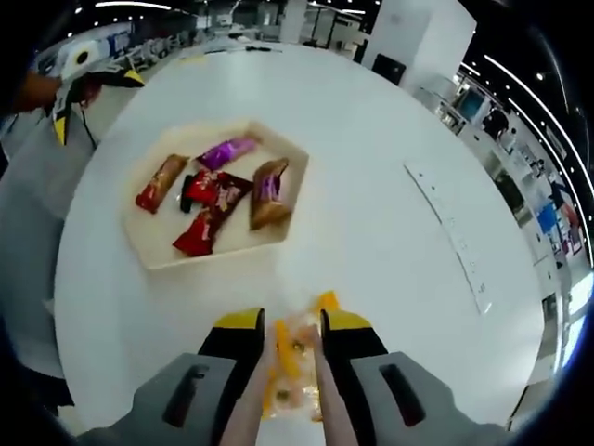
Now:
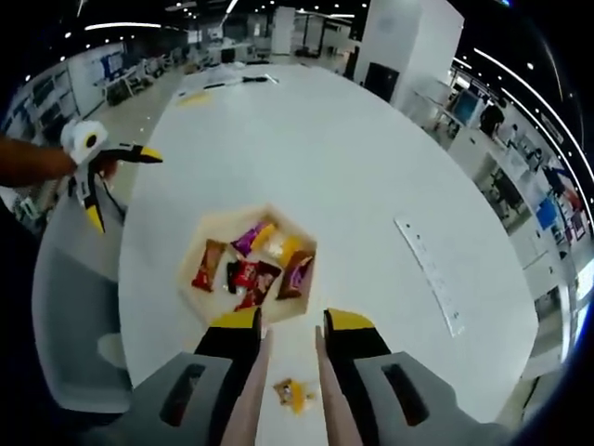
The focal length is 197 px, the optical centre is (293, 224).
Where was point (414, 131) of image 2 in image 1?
[419, 109]
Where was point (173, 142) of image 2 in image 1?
[163, 88]
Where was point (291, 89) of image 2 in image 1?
[294, 58]
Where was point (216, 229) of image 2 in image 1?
[184, 143]
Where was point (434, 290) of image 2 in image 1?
[457, 251]
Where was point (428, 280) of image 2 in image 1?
[449, 237]
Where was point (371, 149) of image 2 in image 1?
[375, 106]
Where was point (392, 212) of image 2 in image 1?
[400, 158]
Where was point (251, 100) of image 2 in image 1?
[251, 61]
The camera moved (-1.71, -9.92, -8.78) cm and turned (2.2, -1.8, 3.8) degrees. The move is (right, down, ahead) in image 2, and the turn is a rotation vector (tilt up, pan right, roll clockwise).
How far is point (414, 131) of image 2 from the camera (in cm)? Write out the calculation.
Match in image 1: (419, 109)
Lens distortion: too large to triangulate
Depth by eye ≈ 72.4 cm
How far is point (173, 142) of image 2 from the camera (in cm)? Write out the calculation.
Match in image 1: (163, 88)
Lens distortion: too large to triangulate
Depth by eye ≈ 48.4 cm
